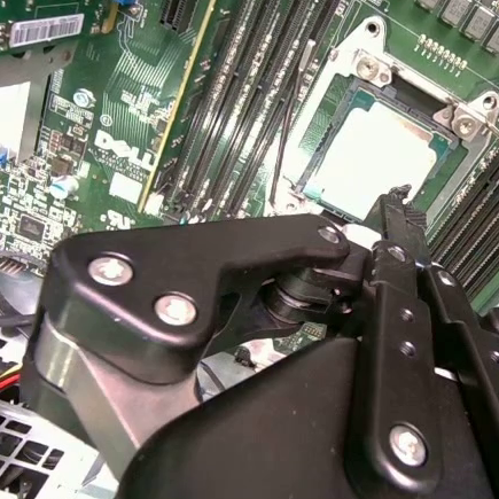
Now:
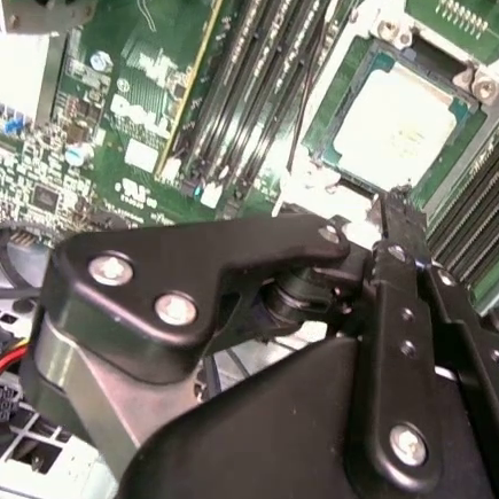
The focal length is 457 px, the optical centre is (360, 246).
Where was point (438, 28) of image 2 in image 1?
[418, 66]
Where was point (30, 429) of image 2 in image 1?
[16, 456]
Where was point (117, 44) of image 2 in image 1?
[100, 80]
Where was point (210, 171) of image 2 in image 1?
[194, 203]
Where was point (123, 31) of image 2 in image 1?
[105, 68]
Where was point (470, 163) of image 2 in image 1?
[452, 196]
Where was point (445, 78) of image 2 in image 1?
[425, 115]
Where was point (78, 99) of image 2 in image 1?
[62, 133]
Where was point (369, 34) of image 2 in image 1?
[349, 73]
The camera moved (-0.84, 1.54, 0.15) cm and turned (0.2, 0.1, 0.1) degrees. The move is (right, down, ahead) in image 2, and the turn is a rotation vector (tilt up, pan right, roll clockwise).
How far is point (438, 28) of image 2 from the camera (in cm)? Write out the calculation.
In image 1: (418, 66)
Lens distortion: small
With the camera's turn undone = (418, 66) rotated by (-0.2, -0.1, -0.1) degrees = (417, 68)
Disparity in y = 68 - 28 = 40 px
Pixels from centre = 68 - 246 = -178 px
Depth = (focal length * move down - pixels from centre * move ahead) / disparity = (457 * 1.54 - (-178) * 0.15) / 40 = (703.78 - (-26.7)) / 40 = 730.48 / 40 = 18.3 cm
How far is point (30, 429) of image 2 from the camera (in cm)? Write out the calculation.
In image 1: (16, 456)
Lens distortion: too large to triangulate
Depth ≈ 22.5 cm
